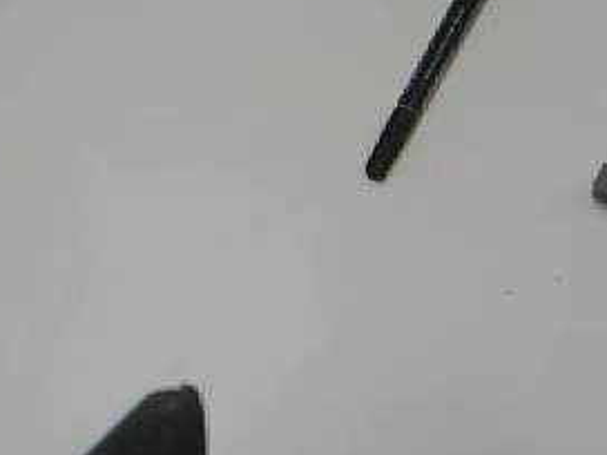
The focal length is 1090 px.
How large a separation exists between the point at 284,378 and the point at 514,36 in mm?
158

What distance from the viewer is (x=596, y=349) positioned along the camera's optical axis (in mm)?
354

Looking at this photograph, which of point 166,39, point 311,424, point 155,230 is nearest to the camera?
point 311,424

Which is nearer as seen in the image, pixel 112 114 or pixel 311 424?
pixel 311 424

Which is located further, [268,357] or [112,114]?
[112,114]

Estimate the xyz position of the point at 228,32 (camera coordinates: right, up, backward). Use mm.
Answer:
(-28, 73, -411)

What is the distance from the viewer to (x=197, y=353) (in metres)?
0.36

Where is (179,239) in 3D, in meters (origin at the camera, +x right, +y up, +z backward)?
(-0.041, -0.004, -0.373)

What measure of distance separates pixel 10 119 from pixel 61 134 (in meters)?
0.02

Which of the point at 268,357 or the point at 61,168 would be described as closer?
the point at 268,357

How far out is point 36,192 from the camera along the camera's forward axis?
382 mm

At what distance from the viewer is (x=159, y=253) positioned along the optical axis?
37.1 cm

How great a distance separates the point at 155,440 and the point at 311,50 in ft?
1.03

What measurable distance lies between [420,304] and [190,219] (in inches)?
3.27

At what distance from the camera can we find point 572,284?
36.4 cm

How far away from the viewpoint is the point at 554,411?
345 mm

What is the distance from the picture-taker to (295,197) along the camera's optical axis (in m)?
0.38

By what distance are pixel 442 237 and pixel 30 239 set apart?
138 mm

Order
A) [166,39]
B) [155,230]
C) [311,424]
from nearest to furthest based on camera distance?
[311,424]
[155,230]
[166,39]

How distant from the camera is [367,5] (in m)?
0.42

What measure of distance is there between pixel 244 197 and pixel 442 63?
0.09 meters

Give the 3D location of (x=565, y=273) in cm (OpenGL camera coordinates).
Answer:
(8.8, -1.6, -36.6)

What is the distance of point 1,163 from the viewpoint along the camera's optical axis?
0.39m
